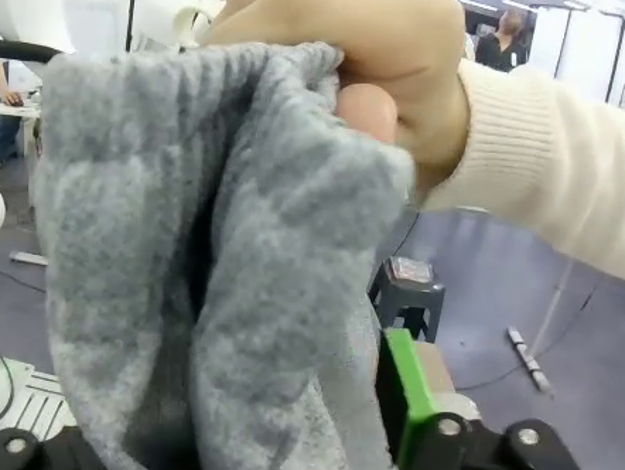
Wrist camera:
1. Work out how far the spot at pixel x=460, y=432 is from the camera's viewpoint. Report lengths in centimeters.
10.1 cm
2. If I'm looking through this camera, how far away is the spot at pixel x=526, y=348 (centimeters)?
247.7 cm
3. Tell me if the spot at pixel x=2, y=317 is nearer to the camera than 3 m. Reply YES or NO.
YES
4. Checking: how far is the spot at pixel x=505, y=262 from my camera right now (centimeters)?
350.3 cm
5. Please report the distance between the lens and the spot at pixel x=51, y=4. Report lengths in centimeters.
49.8 cm
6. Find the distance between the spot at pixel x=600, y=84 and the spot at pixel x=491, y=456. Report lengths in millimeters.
5805 mm
